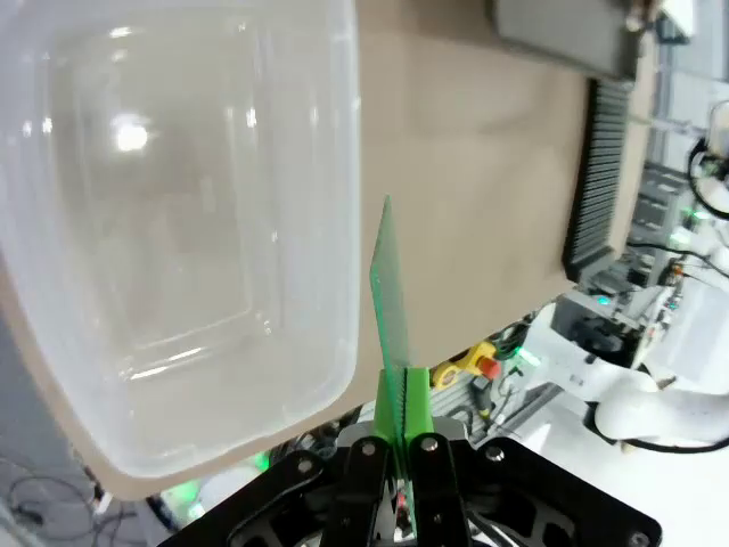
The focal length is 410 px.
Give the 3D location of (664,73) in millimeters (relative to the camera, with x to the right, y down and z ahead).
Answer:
(2656, -1824, 2628)

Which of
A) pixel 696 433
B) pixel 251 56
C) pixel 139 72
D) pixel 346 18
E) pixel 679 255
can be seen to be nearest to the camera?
pixel 346 18

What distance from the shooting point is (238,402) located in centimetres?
33.5

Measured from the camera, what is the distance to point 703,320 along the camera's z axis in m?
1.940

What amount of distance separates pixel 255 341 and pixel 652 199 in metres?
2.666

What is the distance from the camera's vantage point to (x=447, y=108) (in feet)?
1.365

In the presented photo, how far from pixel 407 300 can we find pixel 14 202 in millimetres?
423

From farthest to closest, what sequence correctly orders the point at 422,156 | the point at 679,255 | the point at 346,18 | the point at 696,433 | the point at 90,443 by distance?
the point at 679,255
the point at 696,433
the point at 422,156
the point at 90,443
the point at 346,18

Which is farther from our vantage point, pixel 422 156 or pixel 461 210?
pixel 461 210

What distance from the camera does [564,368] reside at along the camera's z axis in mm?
918

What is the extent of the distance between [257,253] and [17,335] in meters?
0.223

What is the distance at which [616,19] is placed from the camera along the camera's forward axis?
41.5 centimetres

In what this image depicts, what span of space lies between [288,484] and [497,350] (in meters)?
0.916

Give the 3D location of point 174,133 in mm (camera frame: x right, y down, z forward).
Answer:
(-139, -107, 269)

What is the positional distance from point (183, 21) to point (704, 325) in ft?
9.341

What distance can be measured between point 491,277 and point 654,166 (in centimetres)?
281.8

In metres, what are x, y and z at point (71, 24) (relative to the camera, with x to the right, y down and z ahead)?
(-0.192, -0.167, 0.182)

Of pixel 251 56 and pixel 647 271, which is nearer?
pixel 251 56

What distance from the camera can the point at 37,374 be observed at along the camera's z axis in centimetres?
26.1

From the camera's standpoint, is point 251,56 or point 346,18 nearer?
point 346,18

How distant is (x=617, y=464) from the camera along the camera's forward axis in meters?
2.791

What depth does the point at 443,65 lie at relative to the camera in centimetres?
39.0

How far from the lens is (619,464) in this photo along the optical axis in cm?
278.9
